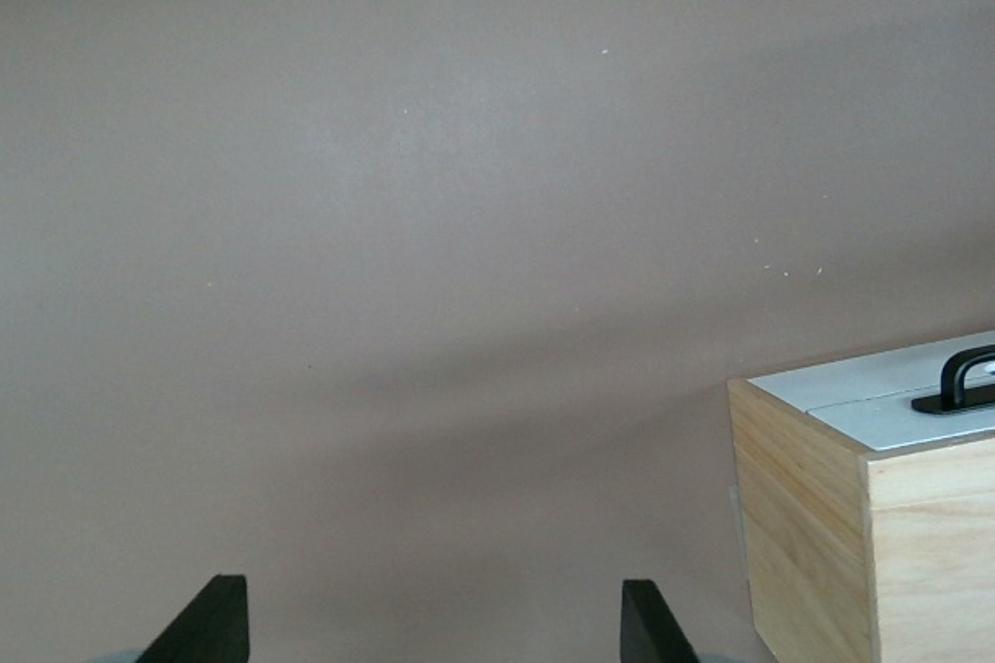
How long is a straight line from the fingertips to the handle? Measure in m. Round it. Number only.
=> 0.41
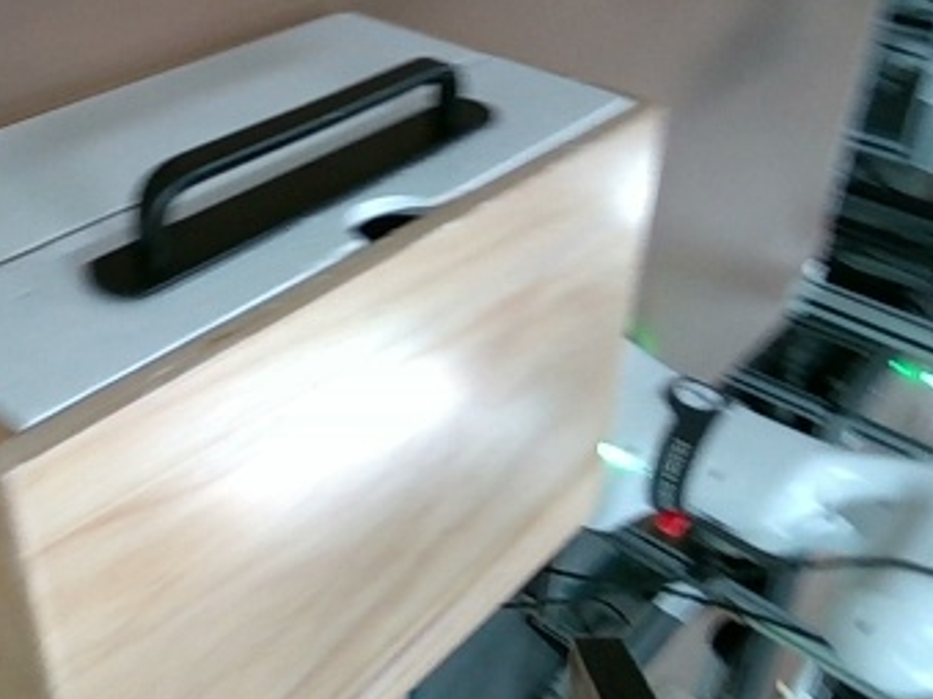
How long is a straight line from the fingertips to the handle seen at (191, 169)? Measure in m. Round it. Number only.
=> 0.22
